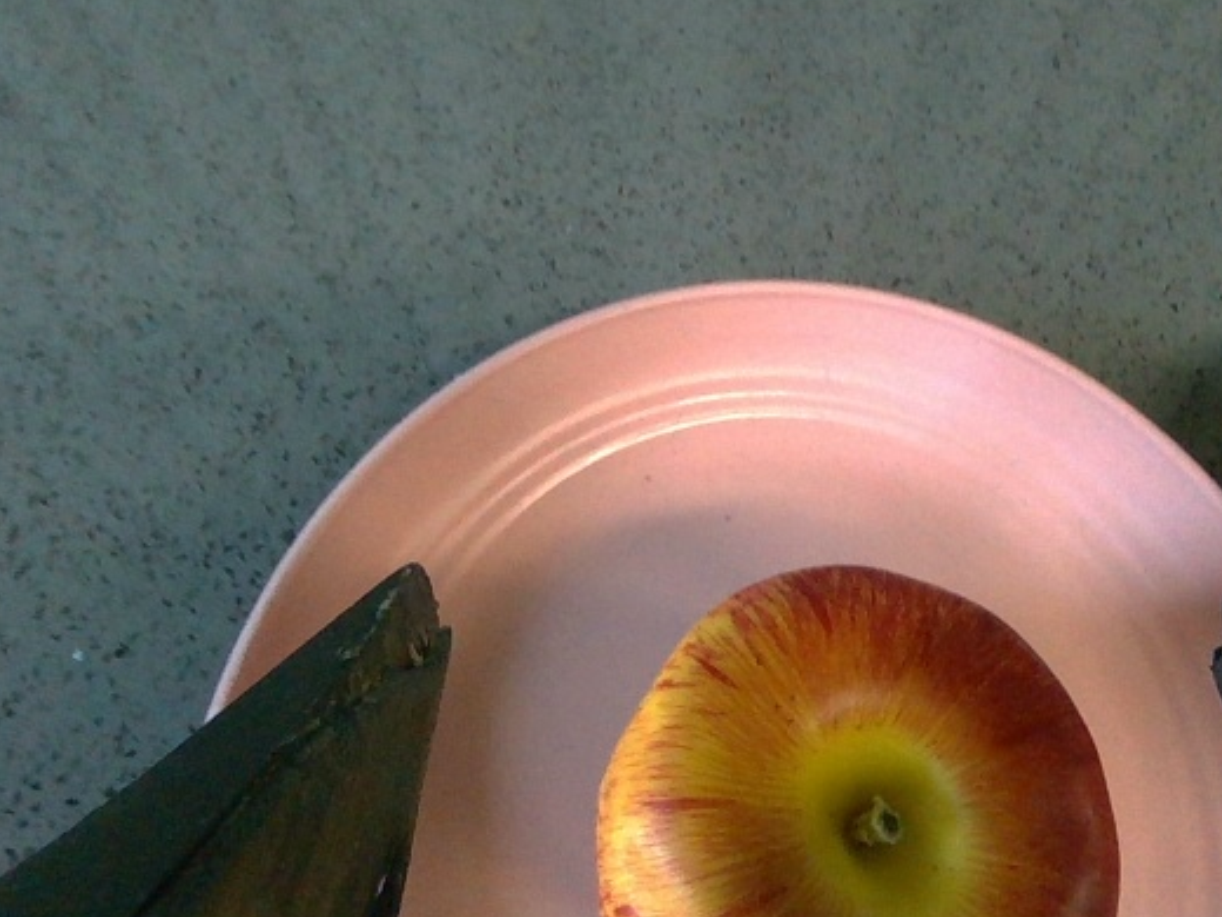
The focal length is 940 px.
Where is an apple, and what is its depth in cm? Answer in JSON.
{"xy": [861, 765], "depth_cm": 11.8}
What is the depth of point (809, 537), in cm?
20.0
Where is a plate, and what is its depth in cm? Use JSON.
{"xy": [685, 440], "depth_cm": 20.5}
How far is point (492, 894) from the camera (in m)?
0.162
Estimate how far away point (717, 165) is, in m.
0.262
